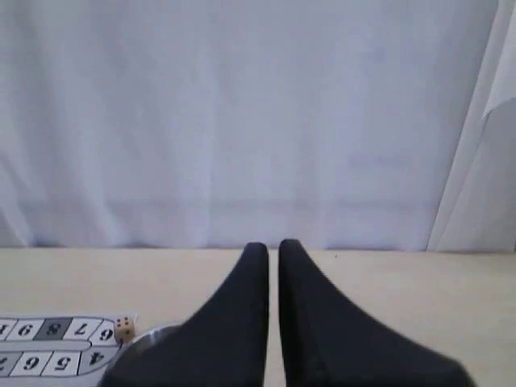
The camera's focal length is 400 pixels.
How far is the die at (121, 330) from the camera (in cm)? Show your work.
Physical size: about 3.2 cm
Edge pixels: (114, 330), (135, 330)
Apparent size = 135 - 114 = 21 px
Distance from the camera = focal length * physical size / apparent size = 400 * 3.2 / 21 = 61.0 cm
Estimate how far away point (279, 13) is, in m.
0.670
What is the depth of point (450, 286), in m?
0.761
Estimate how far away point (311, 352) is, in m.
0.060
